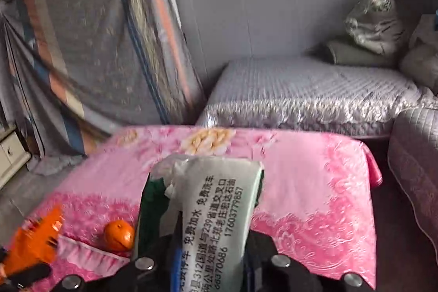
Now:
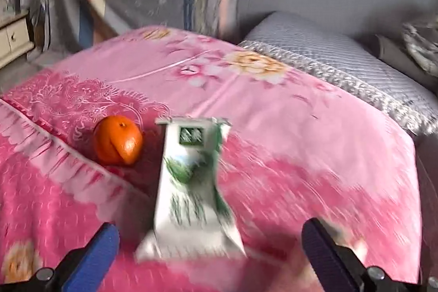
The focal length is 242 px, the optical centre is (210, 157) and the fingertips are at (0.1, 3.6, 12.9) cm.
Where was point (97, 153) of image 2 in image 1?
[109, 247]
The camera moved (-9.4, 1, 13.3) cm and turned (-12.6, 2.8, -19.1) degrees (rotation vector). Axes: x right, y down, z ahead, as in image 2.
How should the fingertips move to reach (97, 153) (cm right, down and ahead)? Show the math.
In image 1: (109, 247)
Lens distortion: too large to triangulate
Depth ≈ 24.4 cm
Right of the camera ≈ -12.4 cm
Down from the camera ≈ -0.5 cm
From the fingertips = (right, down, depth) − fingertips = (-12.4, -0.5, 24.4) − (0.1, 3.6, 12.9) = (-12.5, -4.1, 11.5) cm
Between the fingers? no
